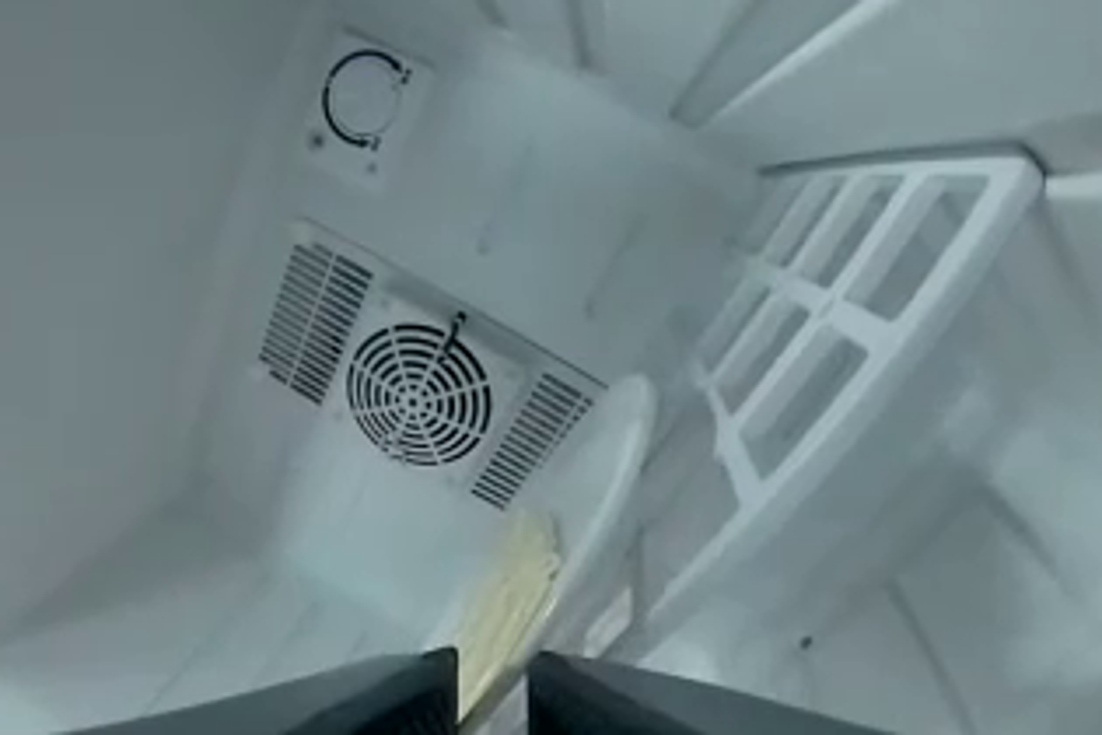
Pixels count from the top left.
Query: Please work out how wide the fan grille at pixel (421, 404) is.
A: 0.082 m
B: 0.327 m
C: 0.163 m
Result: A
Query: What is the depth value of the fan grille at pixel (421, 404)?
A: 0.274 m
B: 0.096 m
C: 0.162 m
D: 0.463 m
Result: A
